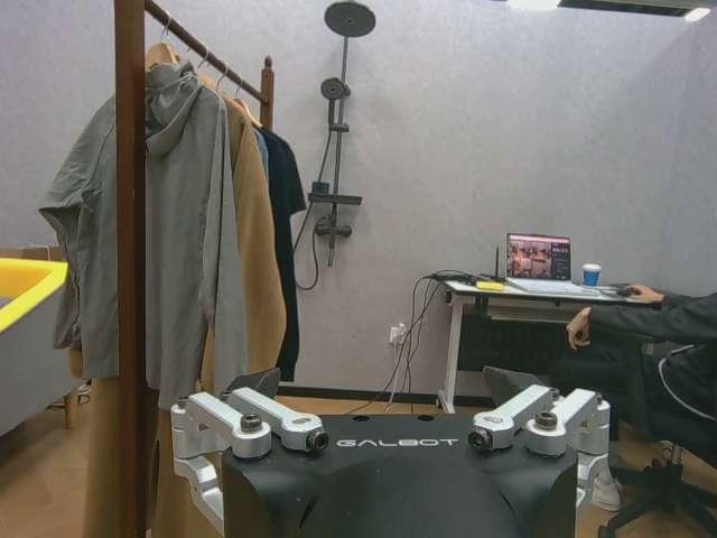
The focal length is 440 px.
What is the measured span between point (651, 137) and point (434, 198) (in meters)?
1.24

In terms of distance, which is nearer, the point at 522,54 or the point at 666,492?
the point at 666,492

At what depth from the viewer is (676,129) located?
7.868 ft

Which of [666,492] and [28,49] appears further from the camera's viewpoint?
[28,49]

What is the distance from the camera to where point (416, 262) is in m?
2.44

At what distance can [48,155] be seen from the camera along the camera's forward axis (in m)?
2.34

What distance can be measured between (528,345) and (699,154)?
4.292ft

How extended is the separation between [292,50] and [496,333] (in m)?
1.81

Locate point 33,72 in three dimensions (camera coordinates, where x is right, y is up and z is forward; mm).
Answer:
(-1710, 1060, 2291)

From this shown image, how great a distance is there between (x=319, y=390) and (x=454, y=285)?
100.9 cm

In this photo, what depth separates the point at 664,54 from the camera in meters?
2.35

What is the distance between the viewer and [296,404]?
235.4 centimetres

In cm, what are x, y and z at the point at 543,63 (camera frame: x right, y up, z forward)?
(97.4, 112.7, 233.6)

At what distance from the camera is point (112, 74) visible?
2298 millimetres

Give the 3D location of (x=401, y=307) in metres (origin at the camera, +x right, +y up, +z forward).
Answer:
(0.228, -0.181, 2.471)

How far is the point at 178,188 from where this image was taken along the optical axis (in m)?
0.86

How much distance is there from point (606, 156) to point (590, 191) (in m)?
0.20

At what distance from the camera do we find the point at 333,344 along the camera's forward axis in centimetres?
248.5

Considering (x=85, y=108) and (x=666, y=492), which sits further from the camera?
(x=85, y=108)

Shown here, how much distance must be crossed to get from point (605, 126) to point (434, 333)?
1.46 meters

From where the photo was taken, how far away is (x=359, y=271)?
244.1cm
